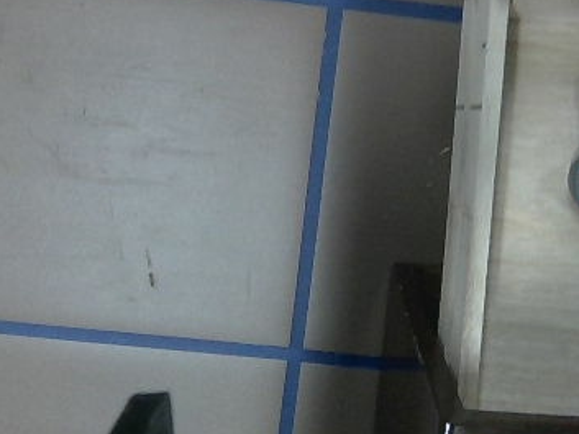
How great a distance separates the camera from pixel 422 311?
43.3 centimetres

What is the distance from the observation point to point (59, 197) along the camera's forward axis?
51.3 cm

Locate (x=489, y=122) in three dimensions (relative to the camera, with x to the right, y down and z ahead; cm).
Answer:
(8.8, -4.2, 33.3)

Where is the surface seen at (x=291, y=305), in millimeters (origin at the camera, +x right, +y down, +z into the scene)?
(1, 60, 524)

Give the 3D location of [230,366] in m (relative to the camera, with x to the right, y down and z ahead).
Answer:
(-0.041, 0.103, 0.537)

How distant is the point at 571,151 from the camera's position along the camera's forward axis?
1.229 feet

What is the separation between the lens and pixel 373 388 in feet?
1.761

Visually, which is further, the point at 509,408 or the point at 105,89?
the point at 105,89

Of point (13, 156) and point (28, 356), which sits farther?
point (28, 356)

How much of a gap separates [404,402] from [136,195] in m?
0.220

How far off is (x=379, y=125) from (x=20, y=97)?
0.748ft

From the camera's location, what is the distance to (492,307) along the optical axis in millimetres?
386

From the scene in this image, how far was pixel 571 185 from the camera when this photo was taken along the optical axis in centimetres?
37.4

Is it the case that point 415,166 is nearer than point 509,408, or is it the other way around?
point 509,408

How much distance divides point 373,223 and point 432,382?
17.3 centimetres

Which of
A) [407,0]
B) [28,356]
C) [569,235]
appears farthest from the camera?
[28,356]

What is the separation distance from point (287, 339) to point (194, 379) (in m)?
0.071

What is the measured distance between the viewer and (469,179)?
1.160ft

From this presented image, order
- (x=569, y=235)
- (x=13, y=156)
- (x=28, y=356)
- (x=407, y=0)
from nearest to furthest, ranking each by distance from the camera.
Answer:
(x=569, y=235) → (x=407, y=0) → (x=13, y=156) → (x=28, y=356)

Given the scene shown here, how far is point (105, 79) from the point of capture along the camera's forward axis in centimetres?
49.2

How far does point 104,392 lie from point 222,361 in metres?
0.086

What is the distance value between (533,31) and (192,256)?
0.265 m

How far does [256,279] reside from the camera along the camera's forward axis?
0.521m
